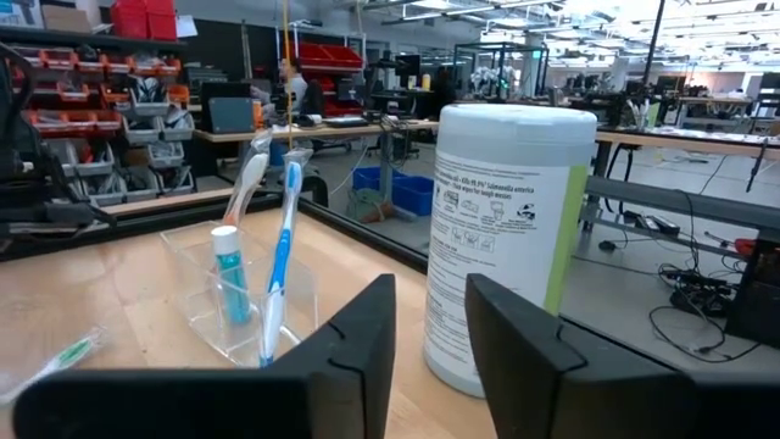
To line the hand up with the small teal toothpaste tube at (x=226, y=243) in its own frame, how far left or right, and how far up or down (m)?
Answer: It's 0.152 m left and 0.080 m down in the gripper's frame.
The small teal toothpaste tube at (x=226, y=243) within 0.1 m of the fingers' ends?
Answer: No.
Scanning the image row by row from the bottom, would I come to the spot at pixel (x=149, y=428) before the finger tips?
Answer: Yes.
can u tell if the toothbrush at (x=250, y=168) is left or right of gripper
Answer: Left, I think.
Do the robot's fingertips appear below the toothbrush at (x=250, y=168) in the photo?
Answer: Yes.
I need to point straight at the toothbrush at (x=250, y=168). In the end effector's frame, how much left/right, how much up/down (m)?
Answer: To center the toothbrush at (x=250, y=168) on the tool axis, the gripper moves 0.132 m left and 0.021 m down.
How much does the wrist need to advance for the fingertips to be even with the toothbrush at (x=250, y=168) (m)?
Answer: Something like 0.237 m.
